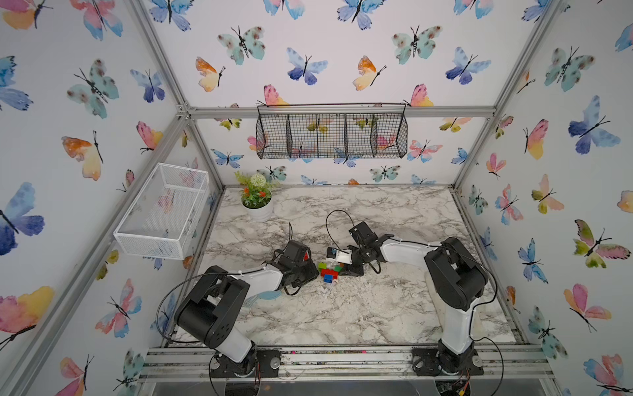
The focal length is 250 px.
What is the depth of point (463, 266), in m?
0.551
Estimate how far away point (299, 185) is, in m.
1.267
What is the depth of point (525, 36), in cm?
77.9
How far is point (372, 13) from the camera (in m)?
0.739
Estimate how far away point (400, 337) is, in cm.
80.4
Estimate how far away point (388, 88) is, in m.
0.909
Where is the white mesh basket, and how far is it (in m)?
(166, 212), 0.884 m
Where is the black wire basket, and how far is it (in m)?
(335, 130), 0.990 m
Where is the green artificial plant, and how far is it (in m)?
(256, 192), 0.988 m
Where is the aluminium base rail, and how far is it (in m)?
(506, 362), 0.770 m
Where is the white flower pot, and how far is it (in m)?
(260, 214), 1.046 m
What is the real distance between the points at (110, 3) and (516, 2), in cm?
112.2
